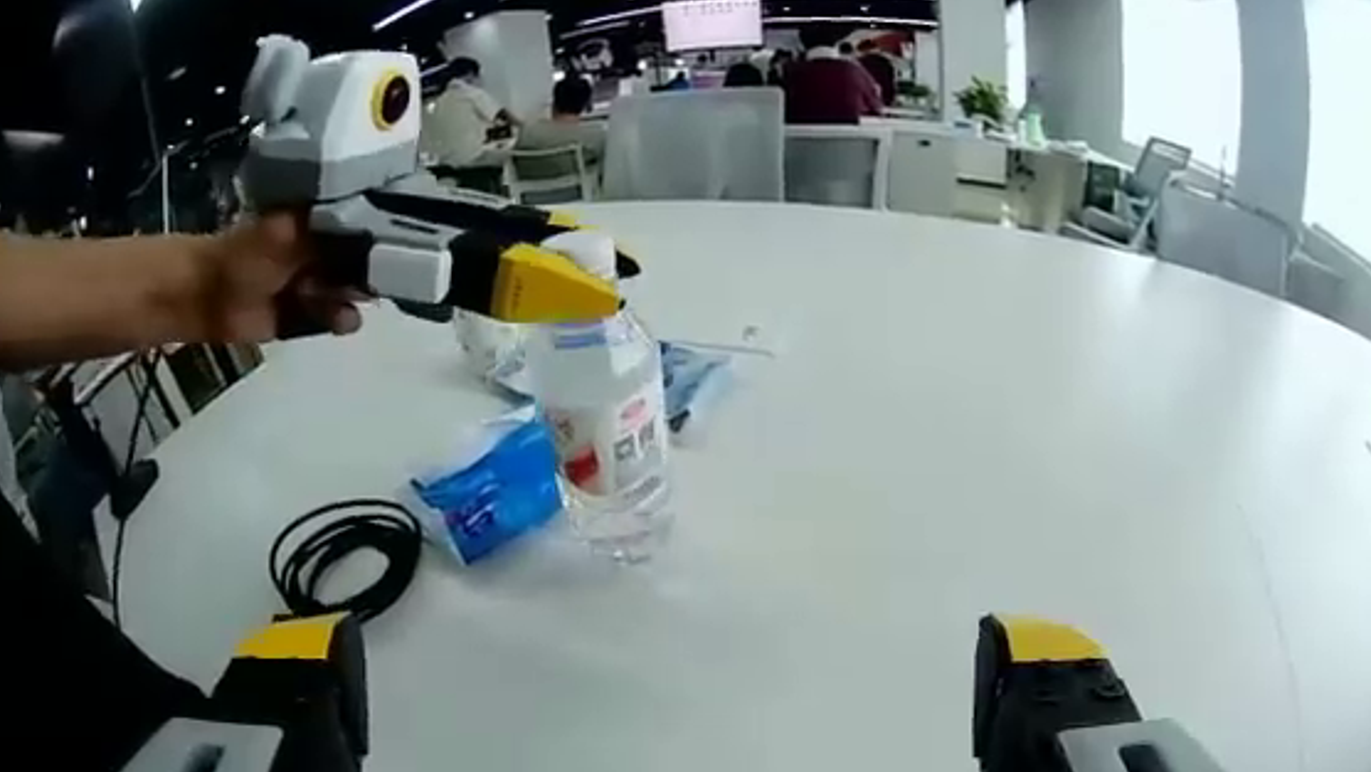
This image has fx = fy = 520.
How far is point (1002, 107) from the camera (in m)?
2.59
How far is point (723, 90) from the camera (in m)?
1.13
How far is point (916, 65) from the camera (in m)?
4.26
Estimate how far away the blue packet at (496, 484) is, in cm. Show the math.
Physical size ≈ 6.1 cm
Edges: (479, 457), (526, 533)
Size in the image = √((526 - 479)² + (533 - 457)²) = 89 px
Depth = focal length × physical size / size in the image = 520 × 6.1 / 89 = 35.6 cm
